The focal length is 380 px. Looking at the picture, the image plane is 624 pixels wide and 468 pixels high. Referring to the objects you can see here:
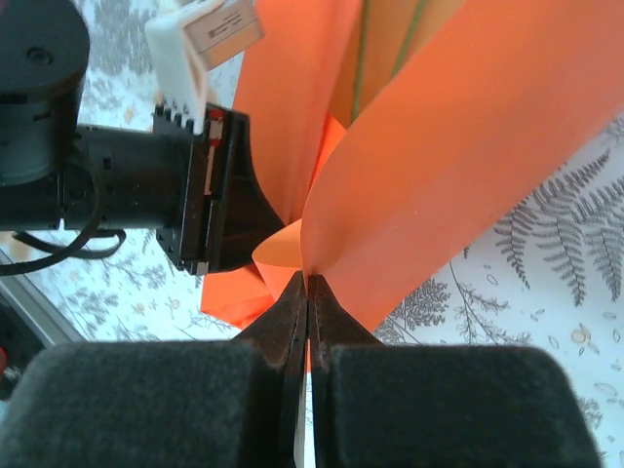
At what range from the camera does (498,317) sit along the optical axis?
9.96 inches

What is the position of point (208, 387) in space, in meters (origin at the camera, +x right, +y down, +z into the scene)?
(-0.009, 0.013, 0.032)

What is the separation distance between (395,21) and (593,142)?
165 millimetres

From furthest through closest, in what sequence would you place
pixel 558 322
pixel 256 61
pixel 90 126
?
pixel 256 61 → pixel 558 322 → pixel 90 126

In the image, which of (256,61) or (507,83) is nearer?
(507,83)

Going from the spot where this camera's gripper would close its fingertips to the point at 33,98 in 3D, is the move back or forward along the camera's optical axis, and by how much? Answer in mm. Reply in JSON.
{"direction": "back", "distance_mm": 30}

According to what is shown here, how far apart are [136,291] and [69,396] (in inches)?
14.43

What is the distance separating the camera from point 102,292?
379mm

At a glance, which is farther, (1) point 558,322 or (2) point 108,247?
(2) point 108,247

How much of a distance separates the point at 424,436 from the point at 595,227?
27.1 cm

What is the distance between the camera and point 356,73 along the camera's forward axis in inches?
11.92

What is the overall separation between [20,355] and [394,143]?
444 mm

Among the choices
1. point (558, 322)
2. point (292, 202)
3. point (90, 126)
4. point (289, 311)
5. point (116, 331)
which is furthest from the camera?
point (116, 331)

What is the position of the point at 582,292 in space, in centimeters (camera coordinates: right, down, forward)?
(16.9, 3.7, 23.8)

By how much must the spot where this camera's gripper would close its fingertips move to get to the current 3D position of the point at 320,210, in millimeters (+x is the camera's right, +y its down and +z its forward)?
(4, -28, 9)

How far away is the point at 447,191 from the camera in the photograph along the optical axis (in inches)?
6.38

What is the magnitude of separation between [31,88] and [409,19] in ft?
0.862

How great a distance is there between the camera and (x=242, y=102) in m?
0.337

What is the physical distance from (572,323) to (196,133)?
251mm

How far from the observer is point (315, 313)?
3.96 inches

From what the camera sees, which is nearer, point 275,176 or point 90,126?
point 90,126

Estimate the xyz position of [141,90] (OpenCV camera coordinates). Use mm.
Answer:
(-181, -150, 401)

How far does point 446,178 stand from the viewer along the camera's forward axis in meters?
0.160

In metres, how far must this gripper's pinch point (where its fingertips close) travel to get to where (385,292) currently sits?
0.047

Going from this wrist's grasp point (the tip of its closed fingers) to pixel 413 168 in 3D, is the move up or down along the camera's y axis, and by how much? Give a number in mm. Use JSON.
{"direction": "up", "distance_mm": 46}

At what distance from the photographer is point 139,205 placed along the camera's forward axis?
0.203 meters

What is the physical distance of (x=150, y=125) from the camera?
0.390 meters
